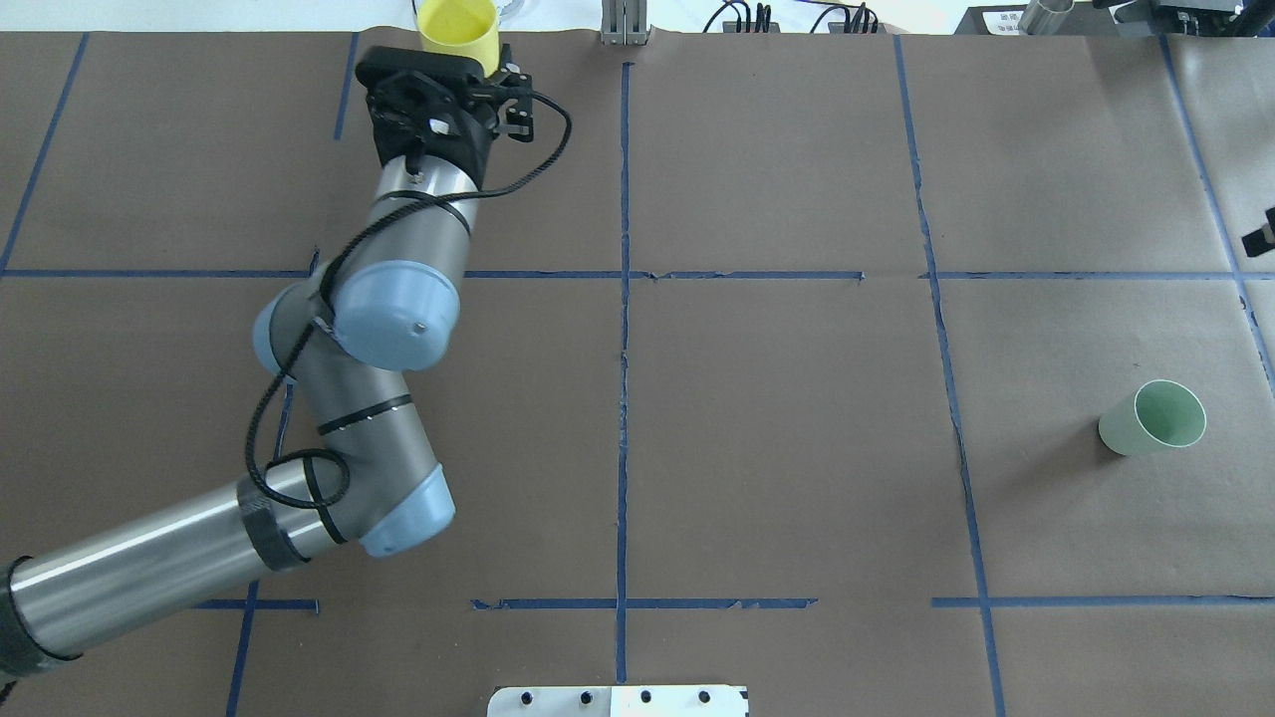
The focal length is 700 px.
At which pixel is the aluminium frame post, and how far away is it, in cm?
(624, 22), 99.3 cm
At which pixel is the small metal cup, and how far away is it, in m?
(1040, 17), 1.074 m
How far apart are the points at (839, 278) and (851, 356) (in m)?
0.11
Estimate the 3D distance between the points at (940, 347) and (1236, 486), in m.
0.36
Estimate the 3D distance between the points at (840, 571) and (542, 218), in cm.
57.0
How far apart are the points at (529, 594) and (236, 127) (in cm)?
75.9
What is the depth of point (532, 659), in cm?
73.6
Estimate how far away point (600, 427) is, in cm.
82.6
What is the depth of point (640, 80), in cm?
101.1
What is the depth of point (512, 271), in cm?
89.9
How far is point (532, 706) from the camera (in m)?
0.71
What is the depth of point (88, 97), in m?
0.99
